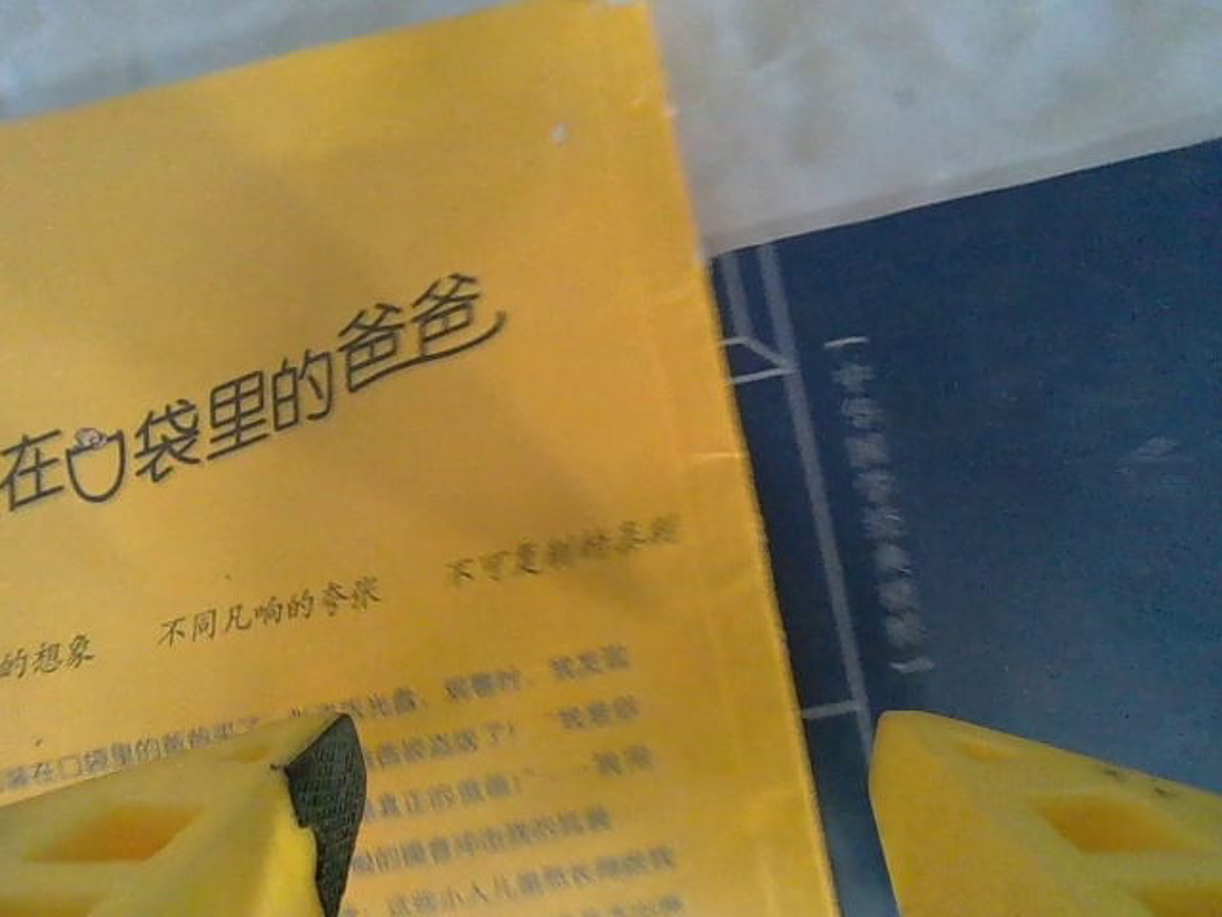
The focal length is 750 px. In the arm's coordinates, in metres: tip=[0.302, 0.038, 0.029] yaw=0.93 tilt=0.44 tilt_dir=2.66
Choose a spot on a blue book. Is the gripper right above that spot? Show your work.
Blue book: pixel (1012, 478)
Where the gripper would land: (621, 722)
Gap right in the image ≈ 0.056 m
Gap up in the image ≈ 0.033 m
Image right, in the arm's axes = (cos(yaw), sin(yaw)) = (cos(0.93), sin(0.93)) = (0.598, 0.802)
Image up, in the arm's axes = (-sin(yaw), cos(yaw)) = (-0.802, 0.598)
Move = gap right × image right + gap up × image up = 0.056 × (0.598, 0.802) + 0.033 × (-0.802, 0.598) = (0.007, 0.065) m
Goal = tip + move = (0.302, 0.038) + (0.007, 0.065) = (0.309, 0.103) m
Distance to move = √(0.007² + 0.065²) = 0.065 m
Lined up (within 0.02 m)? 0.065 ≥ 0.02, so no
